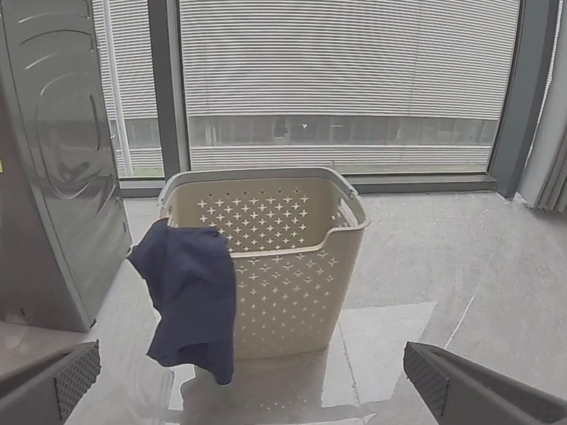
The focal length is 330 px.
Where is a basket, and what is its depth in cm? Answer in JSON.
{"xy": [290, 227], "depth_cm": 79.1}
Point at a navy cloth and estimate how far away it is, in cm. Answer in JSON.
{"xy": [186, 267], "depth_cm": 47.5}
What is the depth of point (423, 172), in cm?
140.1
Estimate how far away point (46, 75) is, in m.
0.560
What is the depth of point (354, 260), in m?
0.563
